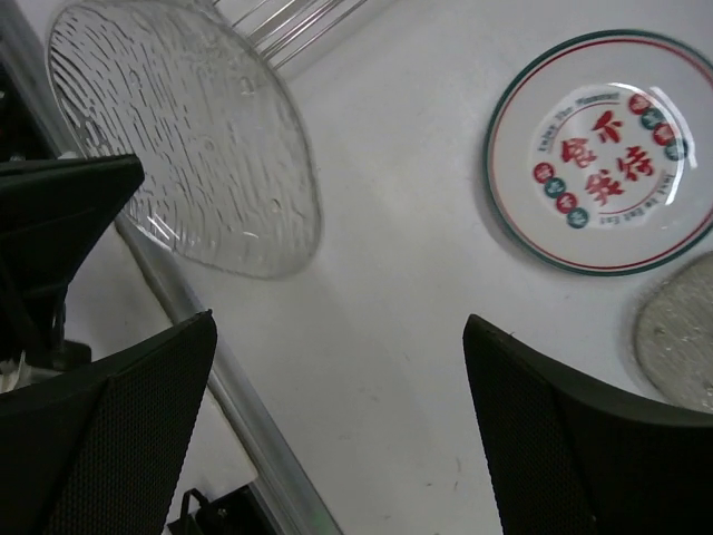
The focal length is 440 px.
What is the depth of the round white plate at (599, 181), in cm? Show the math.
Real size ≈ 19.8 cm
Opposite edges: (598, 32), (598, 274)
Size in pixels = 274 - 32 = 242 px
Distance from the camera = focal length · real size / size in pixels = 440 · 19.8 / 242 = 36.0 cm
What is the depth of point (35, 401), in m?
0.074
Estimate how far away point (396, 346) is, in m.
0.429
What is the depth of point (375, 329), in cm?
43.2
